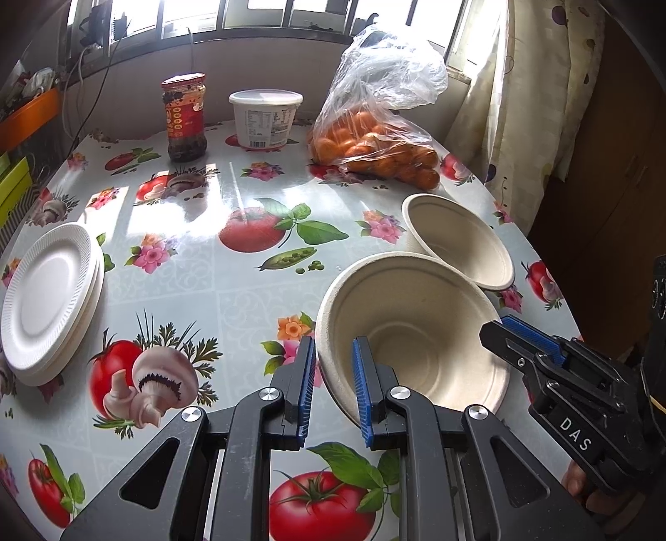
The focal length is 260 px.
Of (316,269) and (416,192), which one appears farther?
(416,192)

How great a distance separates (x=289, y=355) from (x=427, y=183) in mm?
323

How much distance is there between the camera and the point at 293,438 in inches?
2.60

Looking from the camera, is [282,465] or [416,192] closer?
[282,465]

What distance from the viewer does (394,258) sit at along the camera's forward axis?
0.172 m

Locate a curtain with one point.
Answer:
(520,104)

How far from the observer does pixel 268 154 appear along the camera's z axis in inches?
14.23

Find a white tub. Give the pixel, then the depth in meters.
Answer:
(265,116), 0.314 meters

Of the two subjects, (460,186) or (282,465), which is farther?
(460,186)

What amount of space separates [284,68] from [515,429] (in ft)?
2.297

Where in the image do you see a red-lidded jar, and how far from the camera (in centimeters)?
(184,116), 26.2 centimeters

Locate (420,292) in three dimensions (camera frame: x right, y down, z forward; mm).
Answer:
(66, 9, 182)

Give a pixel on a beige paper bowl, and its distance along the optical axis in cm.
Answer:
(416, 333), 18.7 cm

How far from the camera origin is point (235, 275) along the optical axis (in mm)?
210

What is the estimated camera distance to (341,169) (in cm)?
36.2

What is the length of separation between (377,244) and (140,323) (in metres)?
0.239

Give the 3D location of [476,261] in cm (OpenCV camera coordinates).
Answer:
(16.4, -2.1, 25.5)

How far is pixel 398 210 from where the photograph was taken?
0.314 metres

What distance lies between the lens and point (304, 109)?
497 mm

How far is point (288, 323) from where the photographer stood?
191mm

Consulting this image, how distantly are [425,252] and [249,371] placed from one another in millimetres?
158
